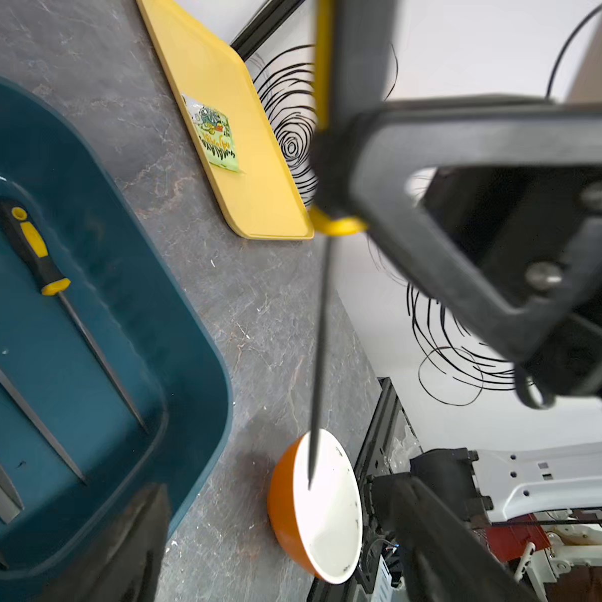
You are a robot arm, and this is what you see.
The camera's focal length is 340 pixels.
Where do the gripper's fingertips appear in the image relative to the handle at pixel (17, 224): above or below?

The gripper's fingertips appear below the handle at pixel (17, 224) in the image.

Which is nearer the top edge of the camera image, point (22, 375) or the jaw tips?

Point (22, 375) is nearer the top of the camera image than the jaw tips.

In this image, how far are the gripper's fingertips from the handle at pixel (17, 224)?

It's 9.0 in.

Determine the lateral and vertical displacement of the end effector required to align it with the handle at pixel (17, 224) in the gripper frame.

Shift 6.6 in to the left and 1.3 in up.

